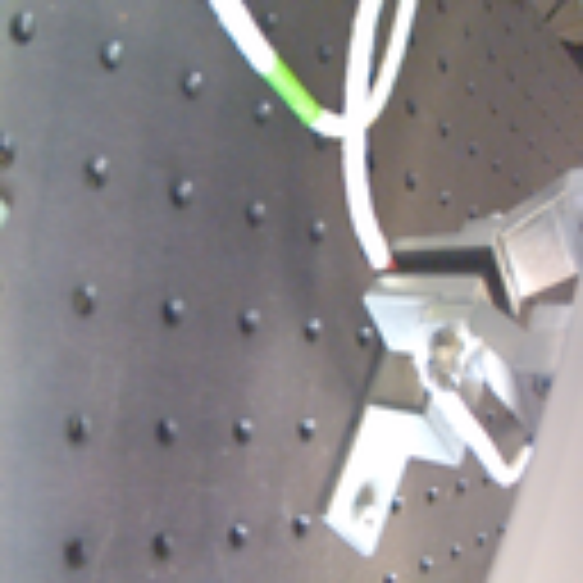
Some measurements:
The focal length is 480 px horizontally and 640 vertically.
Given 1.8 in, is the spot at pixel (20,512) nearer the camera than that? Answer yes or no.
no
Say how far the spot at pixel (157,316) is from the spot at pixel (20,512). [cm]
I'd say 5.3 cm.
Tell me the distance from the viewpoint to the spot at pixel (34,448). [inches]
Around 4.1 in.
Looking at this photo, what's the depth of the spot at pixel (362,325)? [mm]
Depth: 173 mm.
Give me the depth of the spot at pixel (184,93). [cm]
Maybe 13.3 cm.
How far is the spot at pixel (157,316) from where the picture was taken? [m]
It's 0.126 m away.
